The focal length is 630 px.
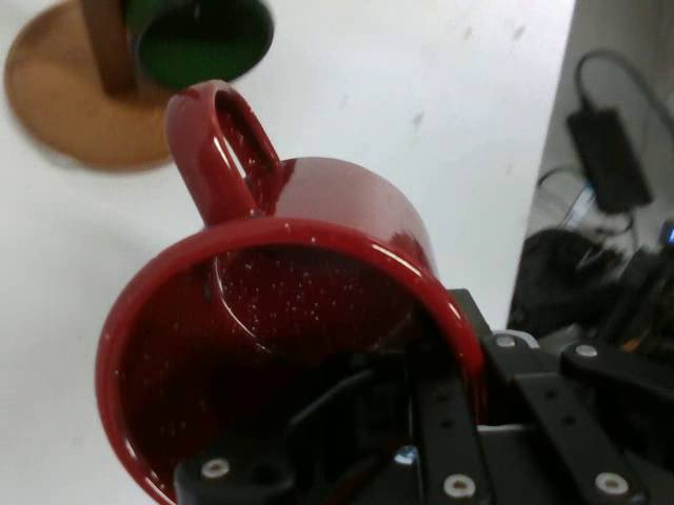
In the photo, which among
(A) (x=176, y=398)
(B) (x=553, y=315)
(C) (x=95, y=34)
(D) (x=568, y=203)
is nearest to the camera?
(A) (x=176, y=398)

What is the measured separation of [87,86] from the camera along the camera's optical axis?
42.9cm

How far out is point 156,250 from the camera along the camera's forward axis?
41.2 centimetres

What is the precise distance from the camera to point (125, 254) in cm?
40.8

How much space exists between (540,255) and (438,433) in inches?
37.68

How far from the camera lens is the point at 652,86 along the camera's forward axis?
1.425 metres

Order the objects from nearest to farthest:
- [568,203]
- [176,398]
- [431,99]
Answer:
[176,398]
[431,99]
[568,203]

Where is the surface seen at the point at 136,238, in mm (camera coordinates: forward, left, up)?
(412, 130, 9)

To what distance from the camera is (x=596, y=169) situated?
49.18 inches

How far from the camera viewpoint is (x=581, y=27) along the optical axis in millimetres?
1435

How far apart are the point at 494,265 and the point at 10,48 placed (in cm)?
35.9

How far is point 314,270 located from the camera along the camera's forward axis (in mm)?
209

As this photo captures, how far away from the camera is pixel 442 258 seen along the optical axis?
44.0cm

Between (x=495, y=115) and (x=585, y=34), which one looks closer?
(x=495, y=115)

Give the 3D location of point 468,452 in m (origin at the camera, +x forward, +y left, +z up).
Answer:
(0.104, -0.021, -0.033)

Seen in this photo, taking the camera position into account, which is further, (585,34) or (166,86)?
(585,34)

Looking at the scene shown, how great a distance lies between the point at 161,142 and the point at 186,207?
47mm

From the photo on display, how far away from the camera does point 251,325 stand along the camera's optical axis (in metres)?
0.214

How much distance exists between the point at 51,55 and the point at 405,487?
16.56 inches

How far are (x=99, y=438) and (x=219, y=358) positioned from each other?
8.55 inches

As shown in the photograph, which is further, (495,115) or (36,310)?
(495,115)

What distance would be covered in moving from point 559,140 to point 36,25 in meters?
1.092

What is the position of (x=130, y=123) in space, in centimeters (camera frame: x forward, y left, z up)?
(42.7, 13.8, 8.6)
